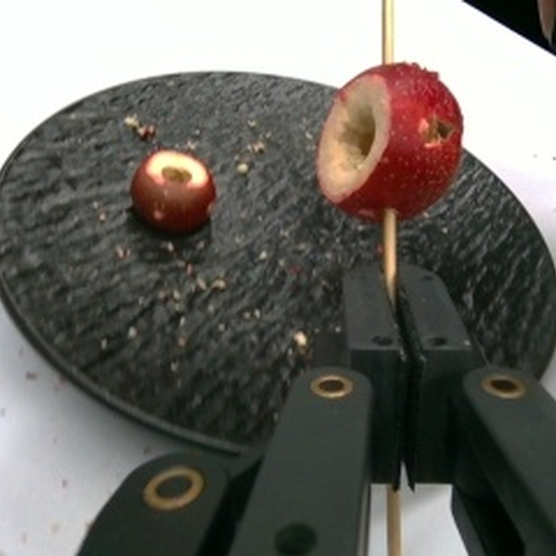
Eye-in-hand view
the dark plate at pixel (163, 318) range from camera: 15.4 cm
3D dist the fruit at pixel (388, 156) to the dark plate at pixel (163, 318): 9.7 cm
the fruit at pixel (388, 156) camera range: 8.6 cm
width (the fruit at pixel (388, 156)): 2.7 cm
